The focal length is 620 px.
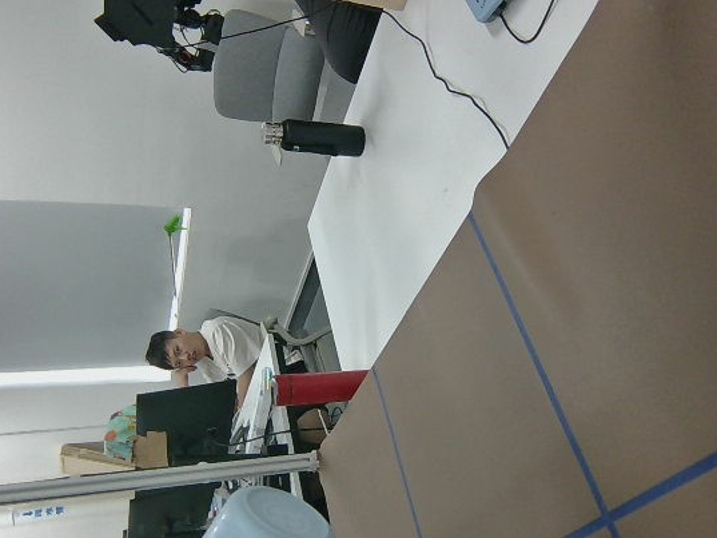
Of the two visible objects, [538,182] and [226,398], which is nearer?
[538,182]

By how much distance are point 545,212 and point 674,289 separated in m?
0.183

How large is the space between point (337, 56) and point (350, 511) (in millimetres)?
1027

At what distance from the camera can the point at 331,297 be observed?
5.251 feet

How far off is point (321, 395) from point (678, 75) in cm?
93.2

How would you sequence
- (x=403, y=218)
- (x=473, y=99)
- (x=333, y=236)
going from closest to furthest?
(x=473, y=99), (x=403, y=218), (x=333, y=236)

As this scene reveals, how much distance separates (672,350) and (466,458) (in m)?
0.370

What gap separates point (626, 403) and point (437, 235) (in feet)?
1.910

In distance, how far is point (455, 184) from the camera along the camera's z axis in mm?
1044

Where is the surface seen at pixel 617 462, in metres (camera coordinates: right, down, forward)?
(0.242, 0.181, 0.567)

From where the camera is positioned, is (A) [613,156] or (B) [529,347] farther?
(B) [529,347]

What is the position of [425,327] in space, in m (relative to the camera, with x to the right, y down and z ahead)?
(0.100, 0.088, 0.921)

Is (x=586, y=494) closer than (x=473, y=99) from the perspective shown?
Yes

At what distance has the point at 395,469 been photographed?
101.2 cm

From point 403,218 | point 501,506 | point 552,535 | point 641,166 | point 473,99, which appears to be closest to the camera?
point 641,166

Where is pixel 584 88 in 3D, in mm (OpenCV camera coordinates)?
(224, -179, 615)

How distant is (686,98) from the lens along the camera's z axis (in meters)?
0.504

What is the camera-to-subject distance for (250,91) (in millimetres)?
2573

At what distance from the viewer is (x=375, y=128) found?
1.356 metres

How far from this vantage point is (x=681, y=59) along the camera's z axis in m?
0.509

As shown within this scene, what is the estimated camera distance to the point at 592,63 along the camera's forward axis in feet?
1.985

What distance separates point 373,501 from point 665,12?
88.3cm

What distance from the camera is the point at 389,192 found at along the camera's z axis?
4.223 feet
